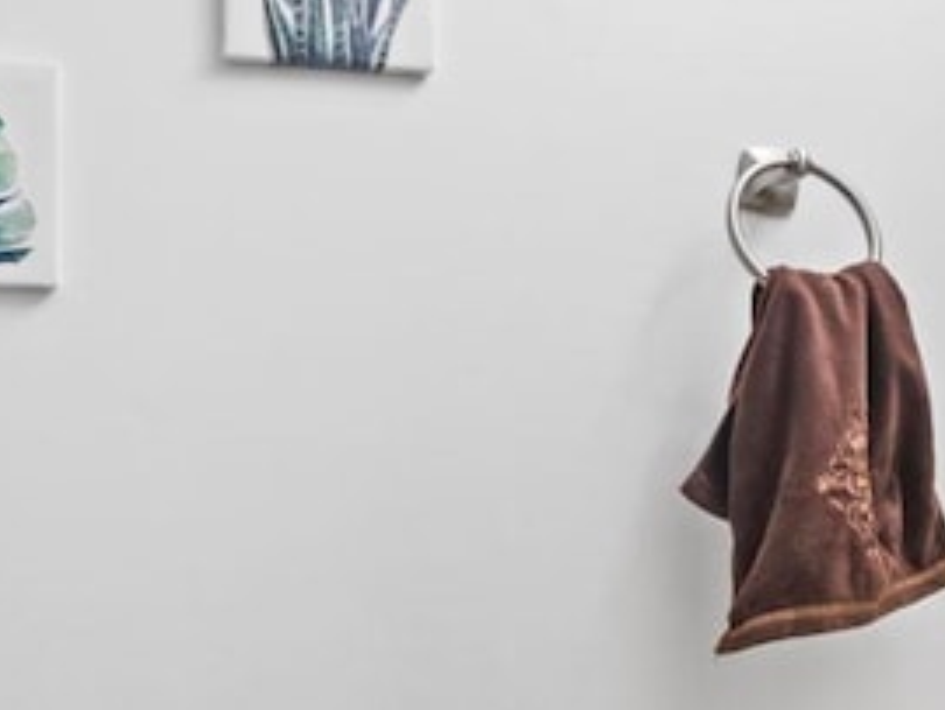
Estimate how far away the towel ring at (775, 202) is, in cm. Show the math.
Edges: (724, 218), (877, 219)
Physical size ≈ 15.5 cm
Size in the image = √((877 - 724)² + (219 - 218)²) = 153 px
Focal length ≈ 1730 px
Distance = focal length × physical size / size in the image = 1730 × 15.5 / 153 = 175.3 cm
